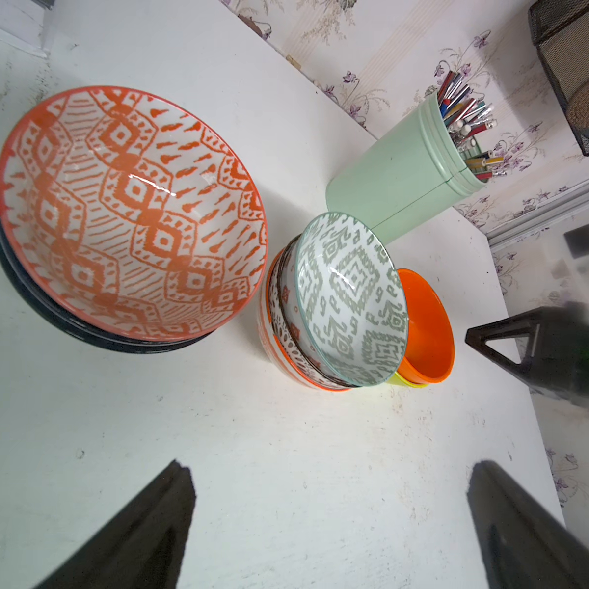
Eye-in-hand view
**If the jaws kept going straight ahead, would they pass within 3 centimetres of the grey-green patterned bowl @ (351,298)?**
No.

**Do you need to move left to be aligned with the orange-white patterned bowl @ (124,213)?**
Yes.

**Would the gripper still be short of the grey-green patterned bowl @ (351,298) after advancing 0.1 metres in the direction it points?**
Yes.

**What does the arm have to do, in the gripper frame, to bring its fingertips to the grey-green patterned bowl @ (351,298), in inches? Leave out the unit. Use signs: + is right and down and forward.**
1, 2, 8

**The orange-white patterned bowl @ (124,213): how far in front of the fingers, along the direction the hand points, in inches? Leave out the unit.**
5

